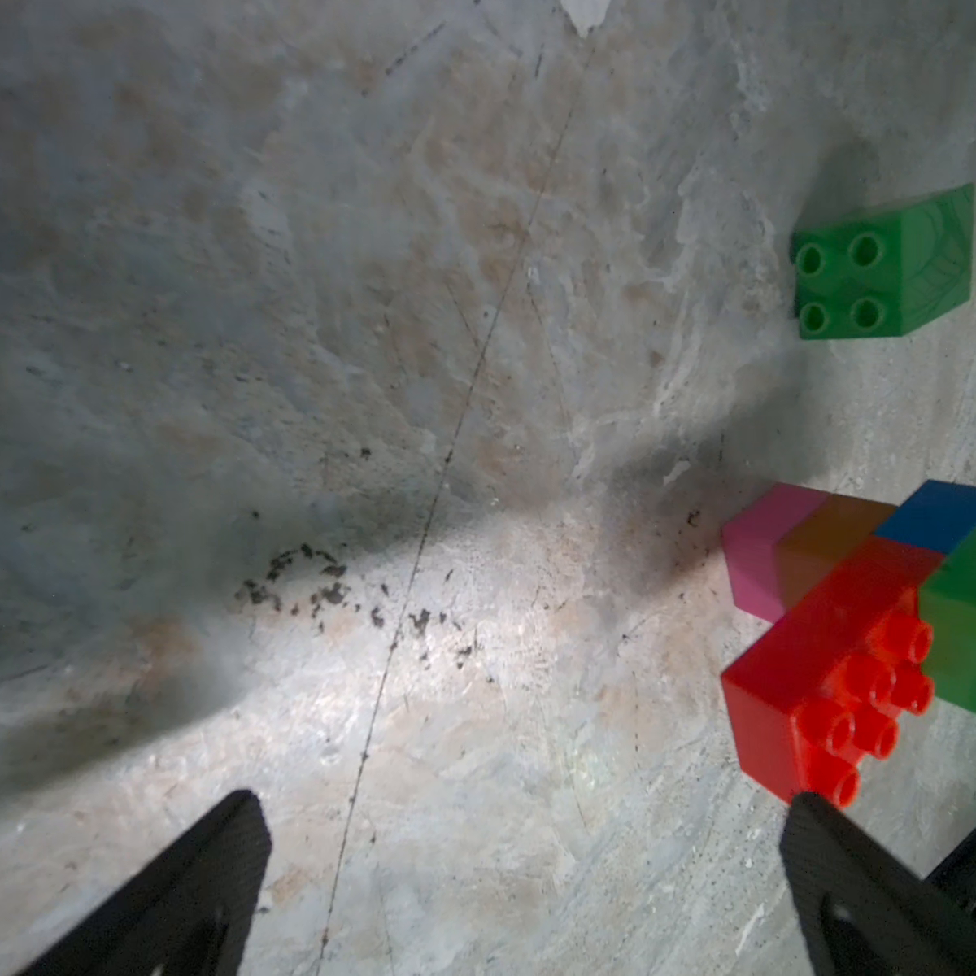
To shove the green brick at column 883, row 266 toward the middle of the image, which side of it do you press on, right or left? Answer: Right
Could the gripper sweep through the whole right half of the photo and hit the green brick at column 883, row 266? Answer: Yes
